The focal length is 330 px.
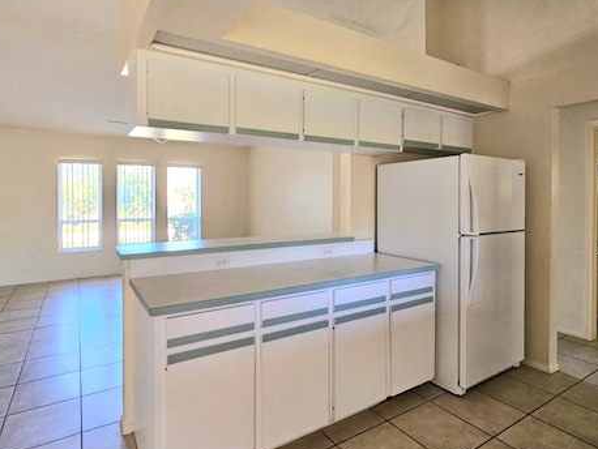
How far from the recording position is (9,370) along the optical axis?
105 inches

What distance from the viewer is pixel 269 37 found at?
1.76 metres

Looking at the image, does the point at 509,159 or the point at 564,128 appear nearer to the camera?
the point at 509,159

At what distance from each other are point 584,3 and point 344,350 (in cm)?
303

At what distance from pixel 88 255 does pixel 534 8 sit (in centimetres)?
659

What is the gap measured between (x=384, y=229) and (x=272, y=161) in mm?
3306

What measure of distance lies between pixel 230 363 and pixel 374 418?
1.19 metres

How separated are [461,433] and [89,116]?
5.02 metres

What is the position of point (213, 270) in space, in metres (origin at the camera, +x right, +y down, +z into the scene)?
(-0.58, 0.29, 2.21)

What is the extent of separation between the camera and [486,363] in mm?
2766

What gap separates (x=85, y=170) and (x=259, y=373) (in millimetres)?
5243

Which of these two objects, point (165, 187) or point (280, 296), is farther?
point (165, 187)

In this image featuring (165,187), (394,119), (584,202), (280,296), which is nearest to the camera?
(280,296)

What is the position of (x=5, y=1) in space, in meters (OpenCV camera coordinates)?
(-1.79, -1.36, 1.77)

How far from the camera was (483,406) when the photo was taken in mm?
2531

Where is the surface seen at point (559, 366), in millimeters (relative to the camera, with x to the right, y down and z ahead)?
(2170, 1165, 3154)

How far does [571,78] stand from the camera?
2755 mm

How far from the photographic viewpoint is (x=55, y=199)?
16.9ft

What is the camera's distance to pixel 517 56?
2.94 m

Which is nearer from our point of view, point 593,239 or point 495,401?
point 495,401

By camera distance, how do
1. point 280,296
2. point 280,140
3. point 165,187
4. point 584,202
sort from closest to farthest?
point 280,296 < point 280,140 < point 584,202 < point 165,187

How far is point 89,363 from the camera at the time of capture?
2.87 m

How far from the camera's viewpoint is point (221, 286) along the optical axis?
1.84 metres
